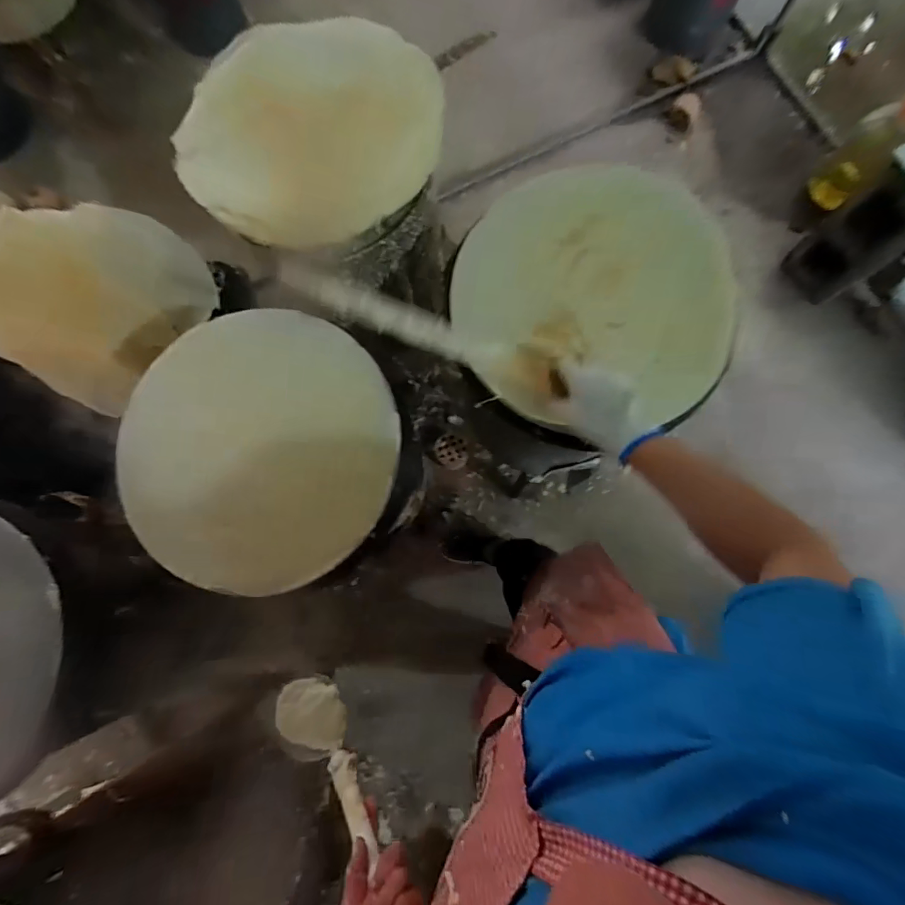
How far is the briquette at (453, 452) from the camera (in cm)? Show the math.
Edge pixels: (432, 451), (468, 451)
True size ≈ 10.7 cm
Size in the image = 468 - 432 = 36 px
Focal length ≈ 460 px
Depth = focal length * true size / size in the image = 460 * 10.7 / 36 = 136.7 cm
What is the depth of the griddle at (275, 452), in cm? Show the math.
Edge pixels: (262, 308), (262, 597)
True size ≈ 40.6 cm
Size in the image = 597 - 308 = 289 px
Depth = focal length * true size / size in the image = 460 * 40.6 / 289 = 64.6 cm
